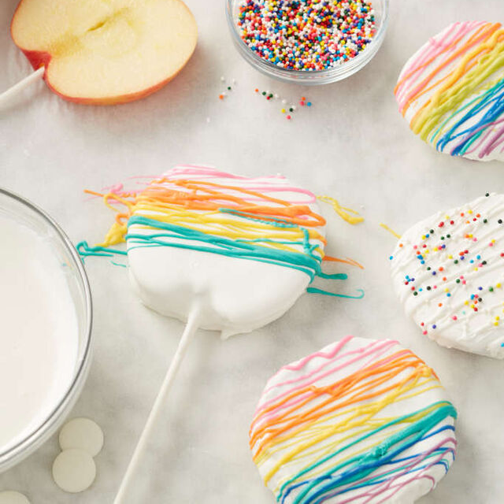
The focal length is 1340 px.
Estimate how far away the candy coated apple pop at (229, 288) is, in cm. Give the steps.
Edge pixels: (121, 186), (121, 503)
True size ≈ 13.2 cm
Apparent size = 503 - 186 = 317 px
Depth = focal length × true size / apparent size = 1340 × 13.2 / 317 = 55.8 cm
